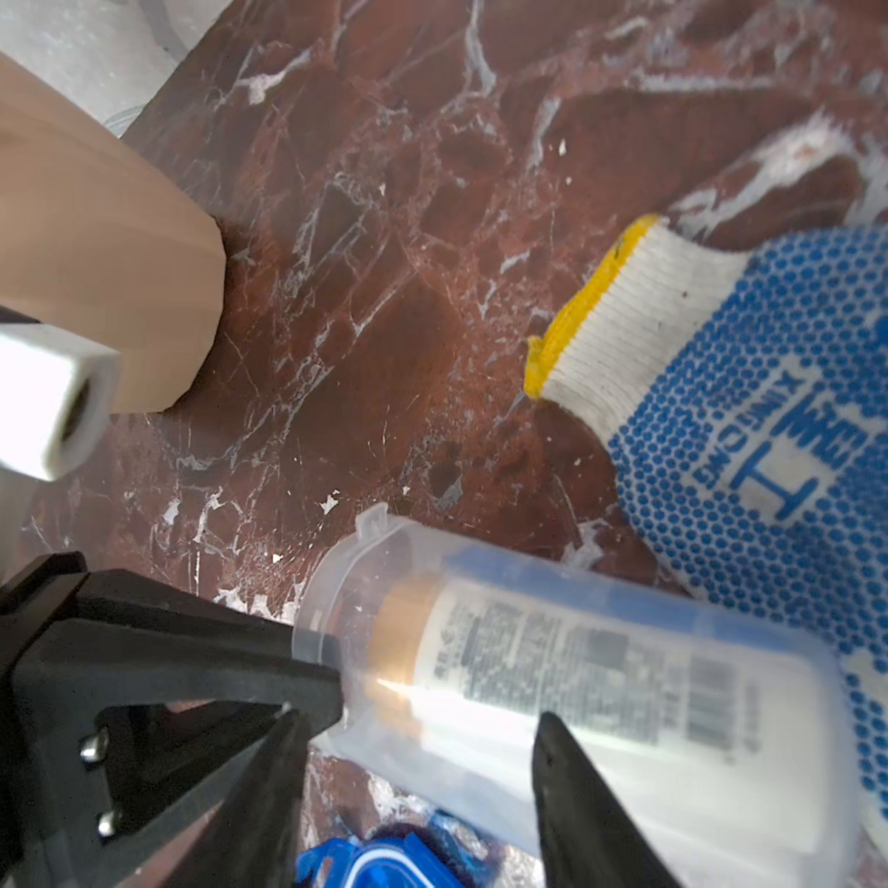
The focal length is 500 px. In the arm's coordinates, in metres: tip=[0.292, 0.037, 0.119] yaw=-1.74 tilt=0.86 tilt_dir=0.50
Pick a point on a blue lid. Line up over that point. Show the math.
Blue lid: pixel (388, 861)
Spot straight below the gripper: (521, 677)
Offset right in the picture ≈ -0.089 m
Offset up in the picture ≈ -0.094 m
Picture right, in the arm's axes = (cos(yaw), sin(yaw)) = (cos(-1.74), sin(-1.74)) = (-0.168, -0.986)
Picture up, in the arm's axes = (-sin(yaw), cos(yaw)) = (0.986, -0.168)
Move = offset right × picture right + offset up × picture up = -0.089 × (-0.168, -0.986) + (-0.094) × (0.986, -0.168) = (-0.078, 0.104) m
New position = tip + move = (0.292, 0.037) + (-0.078, 0.104) = (0.214, 0.141) m
Distance to move = √((-0.078)² + 0.104²) = 0.130 m
Lined up to begin with (within 0.02 m)? 0.130 ≥ 0.02, so no
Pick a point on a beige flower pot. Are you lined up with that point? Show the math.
Beige flower pot: pixel (9, 205)
Spot straight below the gripper: (521, 677)
Offset right in the picture ≈ -0.222 m
Offset up in the picture ≈ 0.177 m
Picture right, in the arm's axes = (cos(yaw), sin(yaw)) = (cos(-1.74), sin(-1.74)) = (-0.168, -0.986)
Picture up, in the arm's axes = (-sin(yaw), cos(yaw)) = (0.986, -0.168)
Move = offset right × picture right + offset up × picture up = -0.222 × (-0.168, -0.986) + 0.177 × (0.986, -0.168) = (0.212, 0.189) m
New position = tip + move = (0.292, 0.037) + (0.212, 0.189) = (0.504, 0.226) m
Distance to move = √(0.212² + 0.189²) = 0.284 m
Lined up (within 0.02 m)? 0.284 ≥ 0.02, so no
